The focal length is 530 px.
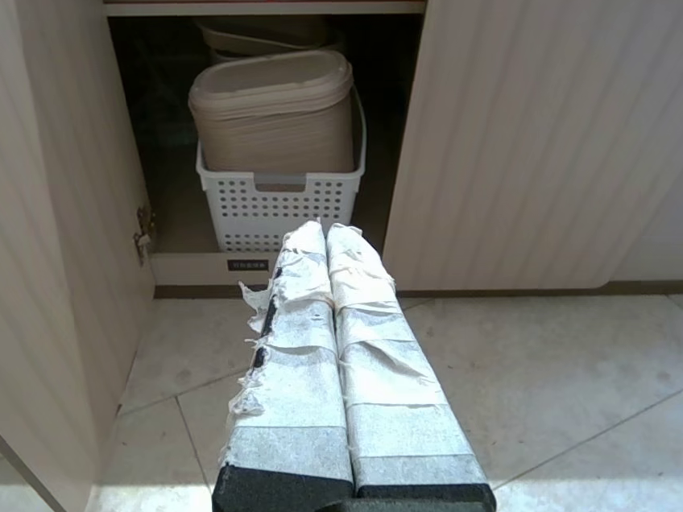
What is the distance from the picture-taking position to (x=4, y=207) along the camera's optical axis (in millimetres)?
444

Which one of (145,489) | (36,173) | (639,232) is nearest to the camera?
(36,173)

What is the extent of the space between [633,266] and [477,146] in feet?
1.40

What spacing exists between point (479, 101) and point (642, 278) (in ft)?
1.71

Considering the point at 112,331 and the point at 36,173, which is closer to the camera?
the point at 36,173

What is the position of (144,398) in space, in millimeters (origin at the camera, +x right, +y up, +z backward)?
(-317, -230, -806)

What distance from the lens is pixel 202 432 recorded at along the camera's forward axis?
30.61 inches

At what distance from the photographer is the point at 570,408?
33.76 inches

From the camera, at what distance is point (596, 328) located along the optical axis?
0.97 meters

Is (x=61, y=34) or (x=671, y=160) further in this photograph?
(x=671, y=160)

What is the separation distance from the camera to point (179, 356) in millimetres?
867

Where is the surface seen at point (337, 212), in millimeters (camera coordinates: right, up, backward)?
(-8, 69, -859)

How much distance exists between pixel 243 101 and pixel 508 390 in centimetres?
61.1

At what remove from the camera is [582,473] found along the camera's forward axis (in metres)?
0.78

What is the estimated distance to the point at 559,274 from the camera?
95.3cm

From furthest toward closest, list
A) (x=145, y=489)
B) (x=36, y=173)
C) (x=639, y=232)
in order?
(x=639, y=232) → (x=145, y=489) → (x=36, y=173)

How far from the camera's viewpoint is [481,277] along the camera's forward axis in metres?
0.95

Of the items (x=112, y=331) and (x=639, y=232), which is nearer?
(x=112, y=331)

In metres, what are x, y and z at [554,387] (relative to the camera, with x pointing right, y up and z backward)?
(0.342, -0.215, -0.884)

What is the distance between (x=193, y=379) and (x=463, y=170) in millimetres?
532

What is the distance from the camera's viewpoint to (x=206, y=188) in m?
0.81

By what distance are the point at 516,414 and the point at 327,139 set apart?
51.6 centimetres

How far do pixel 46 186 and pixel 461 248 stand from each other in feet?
2.07
